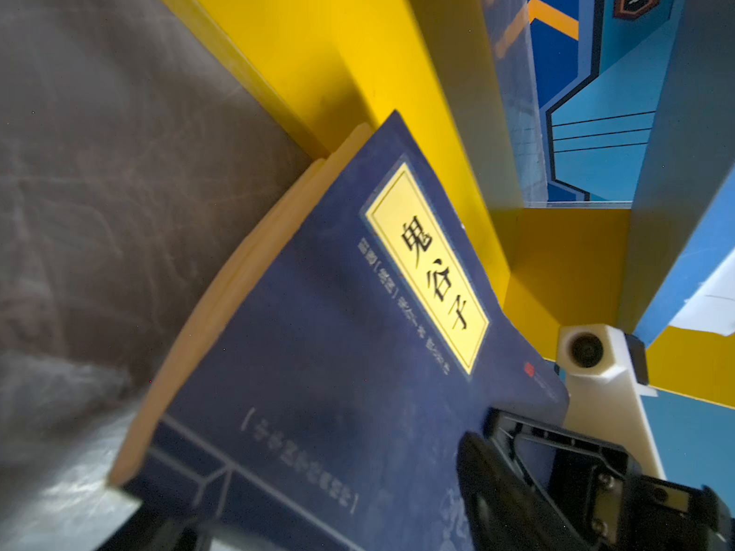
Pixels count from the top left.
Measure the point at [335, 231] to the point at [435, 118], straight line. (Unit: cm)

Approximately 15.7 cm.

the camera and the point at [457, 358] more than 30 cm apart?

Nope.

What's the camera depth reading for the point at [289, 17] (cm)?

Approximately 11.1 cm.

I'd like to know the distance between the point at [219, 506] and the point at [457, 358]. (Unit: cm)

Approximately 10.6 cm.

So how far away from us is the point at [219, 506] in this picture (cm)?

Approximately 6.8 cm.

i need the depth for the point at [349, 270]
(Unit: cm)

Approximately 9.8 cm.

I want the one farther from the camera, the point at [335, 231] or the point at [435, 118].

The point at [435, 118].

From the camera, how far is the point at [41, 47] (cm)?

Approximately 6.9 cm.

